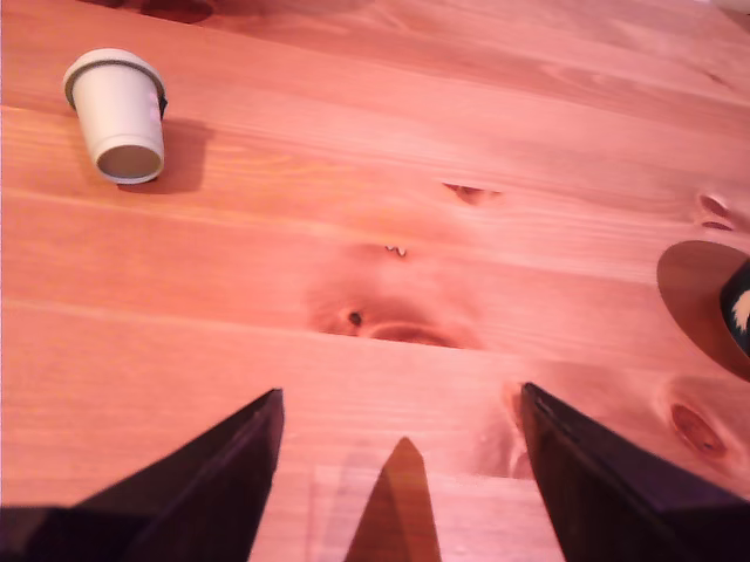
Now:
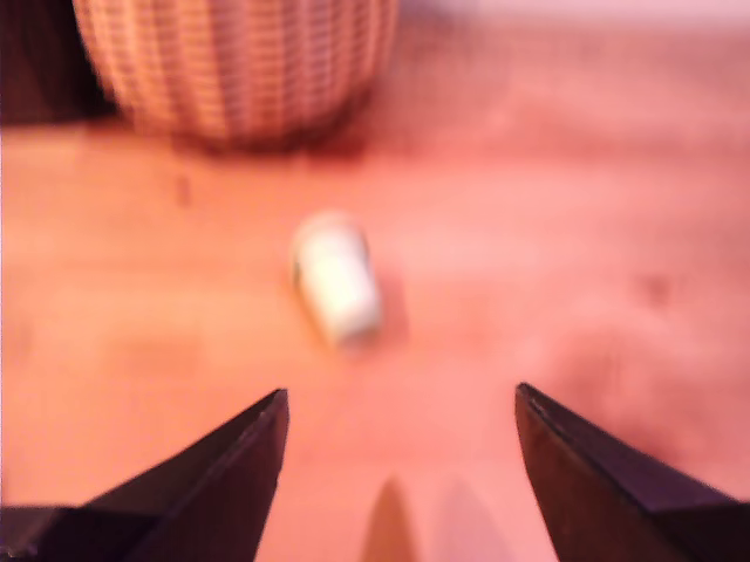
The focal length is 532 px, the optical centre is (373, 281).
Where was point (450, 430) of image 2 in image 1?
[208, 290]
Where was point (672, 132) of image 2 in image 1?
[533, 63]
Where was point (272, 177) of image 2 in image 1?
[88, 21]
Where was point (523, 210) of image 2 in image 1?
[362, 103]
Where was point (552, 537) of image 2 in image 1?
on the gripper
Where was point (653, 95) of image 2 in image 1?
[527, 29]
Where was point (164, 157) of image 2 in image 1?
out of view
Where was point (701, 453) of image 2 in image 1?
[465, 340]
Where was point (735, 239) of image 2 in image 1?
[562, 163]
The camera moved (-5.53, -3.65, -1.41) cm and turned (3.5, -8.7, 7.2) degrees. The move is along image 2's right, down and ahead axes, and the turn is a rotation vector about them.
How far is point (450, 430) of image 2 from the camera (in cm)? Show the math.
Same point in image 1: (208, 290)
Lens distortion: small
Without the rotation = (208, 290) rotated by (-3.5, 8.7, -7.2) degrees = (297, 337)
Parallax in x = 297 - 450 = -153 px
Pixels from centre = 297 - 373 = -76 px
Depth = (focal length * move right - pixels from centre * move ahead) / parallax = (532 * (-5.53) - (-76) * (-1.41)) / (-153) = (-2941.96 - 107.16) / (-153) = -3049.12 / (-153) = 19.9 cm
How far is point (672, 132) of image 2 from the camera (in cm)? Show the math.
Same point in image 1: (533, 63)
Lens distortion: small
Without the rotation = (533, 63) rotated by (-3.5, 8.7, -7.2) degrees = (592, 65)
Parallax in x = 592 - 672 = -80 px
Pixels from centre = 592 - 373 = 219 px
Depth = (focal length * move right - pixels from centre * move ahead) / parallax = (532 * (-5.53) - 219 * (-1.41)) / (-80) = (-2941.96 - (-308.79)) / (-80) = -2633.17 / (-80) = 32.9 cm
